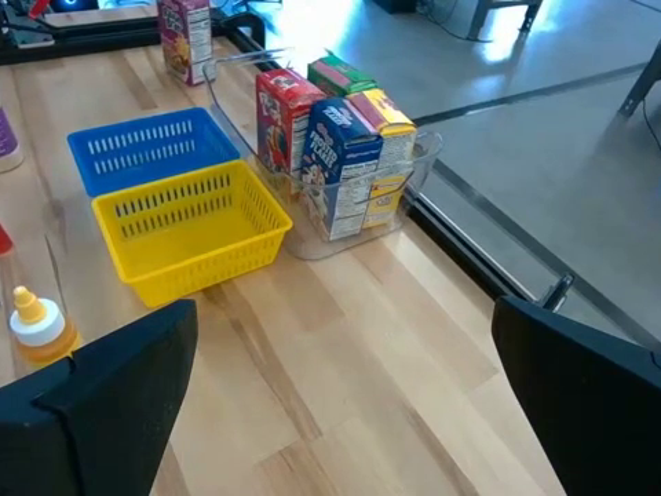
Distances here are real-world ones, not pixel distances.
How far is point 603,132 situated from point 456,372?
2.652 m

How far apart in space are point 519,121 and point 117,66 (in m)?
2.317

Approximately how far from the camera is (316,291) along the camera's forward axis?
42.8cm

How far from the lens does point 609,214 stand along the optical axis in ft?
6.597

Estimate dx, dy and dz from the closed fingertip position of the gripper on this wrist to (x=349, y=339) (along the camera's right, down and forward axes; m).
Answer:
(0.010, 0.062, 0.286)

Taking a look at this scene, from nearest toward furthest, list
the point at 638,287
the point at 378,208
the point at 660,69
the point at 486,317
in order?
the point at 486,317 < the point at 378,208 < the point at 638,287 < the point at 660,69

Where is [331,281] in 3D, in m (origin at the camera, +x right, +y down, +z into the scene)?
(0.000, 0.033, 0.438)

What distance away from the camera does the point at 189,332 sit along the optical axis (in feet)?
0.327

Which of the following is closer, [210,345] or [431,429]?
[431,429]

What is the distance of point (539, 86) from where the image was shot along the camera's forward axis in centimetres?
283.9

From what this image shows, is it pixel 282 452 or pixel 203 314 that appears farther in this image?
pixel 203 314

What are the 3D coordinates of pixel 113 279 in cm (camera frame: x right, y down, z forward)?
(-20.2, 2.9, 40.9)

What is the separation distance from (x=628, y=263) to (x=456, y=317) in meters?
1.729

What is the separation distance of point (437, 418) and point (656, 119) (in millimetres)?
3059

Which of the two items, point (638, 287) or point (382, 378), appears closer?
point (382, 378)

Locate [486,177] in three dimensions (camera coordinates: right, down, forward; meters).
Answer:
(0.722, -0.329, 2.102)

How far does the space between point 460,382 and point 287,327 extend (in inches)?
6.09

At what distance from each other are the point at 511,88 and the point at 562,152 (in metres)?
0.671

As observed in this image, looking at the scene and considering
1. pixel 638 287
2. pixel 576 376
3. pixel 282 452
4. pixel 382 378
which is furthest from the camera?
pixel 638 287

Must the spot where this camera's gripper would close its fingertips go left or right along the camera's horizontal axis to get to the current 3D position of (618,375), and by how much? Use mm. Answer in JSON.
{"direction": "right", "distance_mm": 39}

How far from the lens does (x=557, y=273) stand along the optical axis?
1677 mm

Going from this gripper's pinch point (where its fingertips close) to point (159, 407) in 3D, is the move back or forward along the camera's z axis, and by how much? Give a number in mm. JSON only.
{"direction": "back", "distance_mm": 25}

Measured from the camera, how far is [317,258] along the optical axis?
457 mm

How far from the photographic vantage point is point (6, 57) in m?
0.647

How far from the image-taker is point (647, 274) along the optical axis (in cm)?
176.4

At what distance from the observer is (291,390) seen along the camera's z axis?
0.356m

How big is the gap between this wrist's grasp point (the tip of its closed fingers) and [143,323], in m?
0.049
